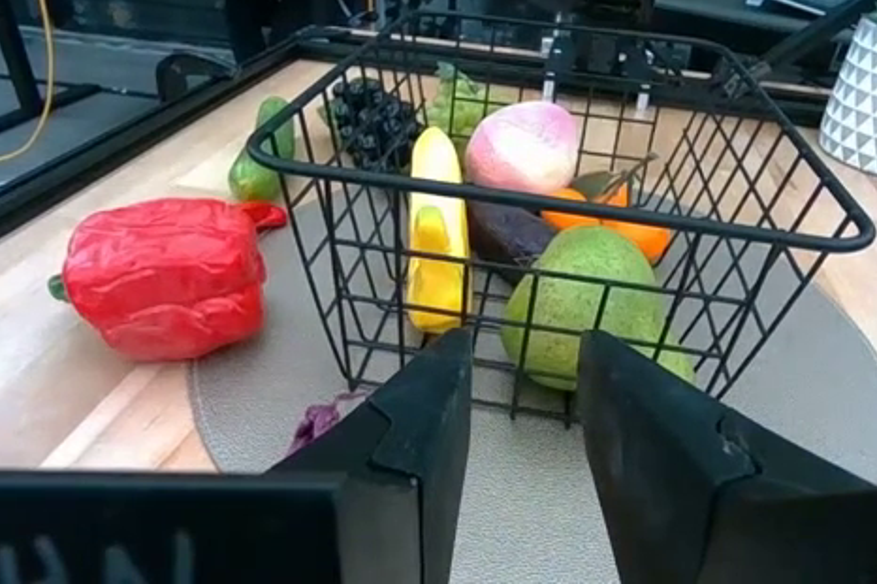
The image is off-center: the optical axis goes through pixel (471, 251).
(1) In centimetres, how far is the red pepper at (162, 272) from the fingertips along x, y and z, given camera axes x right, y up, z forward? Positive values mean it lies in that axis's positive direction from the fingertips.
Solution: (-15.1, 0.9, 16.7)
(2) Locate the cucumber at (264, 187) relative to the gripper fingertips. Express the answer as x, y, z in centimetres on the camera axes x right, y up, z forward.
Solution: (-15.7, 6.4, 32.1)
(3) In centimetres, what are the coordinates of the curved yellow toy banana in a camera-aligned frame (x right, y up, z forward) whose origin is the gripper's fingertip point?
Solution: (-2.6, 0.6, 17.8)
